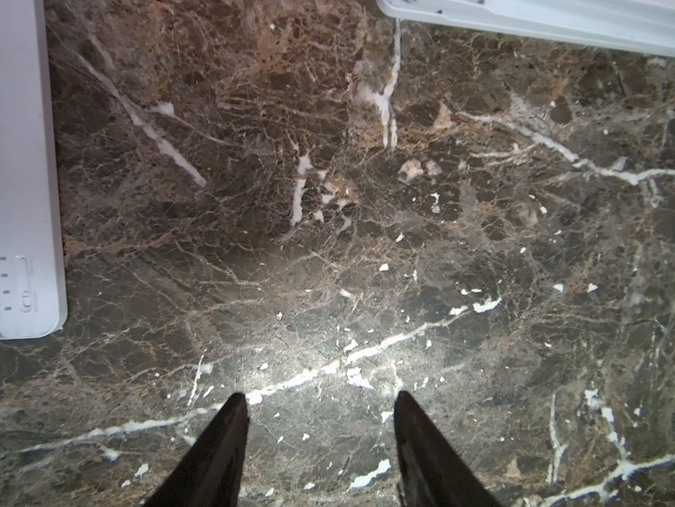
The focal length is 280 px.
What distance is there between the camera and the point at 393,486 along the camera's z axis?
20.9 cm

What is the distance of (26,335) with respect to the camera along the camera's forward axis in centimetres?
14.1

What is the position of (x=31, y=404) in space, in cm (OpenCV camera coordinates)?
(-17.4, 8.1, 15.2)

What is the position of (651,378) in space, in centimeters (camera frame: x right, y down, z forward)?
(24.8, 9.2, 24.6)

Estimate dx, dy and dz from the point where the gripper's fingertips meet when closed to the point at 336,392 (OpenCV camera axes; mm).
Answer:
(5, 37, 93)

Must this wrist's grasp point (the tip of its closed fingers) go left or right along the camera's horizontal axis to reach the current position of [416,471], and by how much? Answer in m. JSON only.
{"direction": "right", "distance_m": 0.028}

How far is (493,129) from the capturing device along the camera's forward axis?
19.0cm

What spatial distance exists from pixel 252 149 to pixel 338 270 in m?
0.09

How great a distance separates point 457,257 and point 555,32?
0.465 feet

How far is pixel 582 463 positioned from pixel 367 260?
9.34 inches

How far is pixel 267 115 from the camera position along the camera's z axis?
15.9 cm

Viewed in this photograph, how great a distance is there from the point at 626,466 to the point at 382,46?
35.6 cm

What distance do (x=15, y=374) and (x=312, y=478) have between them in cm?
18.6

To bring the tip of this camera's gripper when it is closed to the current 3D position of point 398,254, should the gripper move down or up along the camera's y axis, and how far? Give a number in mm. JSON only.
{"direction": "up", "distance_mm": 48}

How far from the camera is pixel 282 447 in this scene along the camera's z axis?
18.7 centimetres

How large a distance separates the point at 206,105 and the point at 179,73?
2.0cm

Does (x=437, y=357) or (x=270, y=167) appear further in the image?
(x=437, y=357)

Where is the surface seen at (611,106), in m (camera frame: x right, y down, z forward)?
(0.188, -0.095, 0.207)

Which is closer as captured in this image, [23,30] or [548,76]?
[23,30]

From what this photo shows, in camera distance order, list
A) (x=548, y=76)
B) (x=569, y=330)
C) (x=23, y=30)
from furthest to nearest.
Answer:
1. (x=569, y=330)
2. (x=548, y=76)
3. (x=23, y=30)

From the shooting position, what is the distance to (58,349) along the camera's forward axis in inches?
5.95

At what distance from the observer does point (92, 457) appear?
0.533 ft

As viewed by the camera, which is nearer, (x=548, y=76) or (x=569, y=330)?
(x=548, y=76)

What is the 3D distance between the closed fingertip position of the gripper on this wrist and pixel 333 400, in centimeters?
10.3

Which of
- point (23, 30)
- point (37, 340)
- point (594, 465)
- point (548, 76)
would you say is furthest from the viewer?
point (594, 465)

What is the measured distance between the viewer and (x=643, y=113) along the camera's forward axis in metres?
0.21

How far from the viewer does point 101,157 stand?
0.471 feet
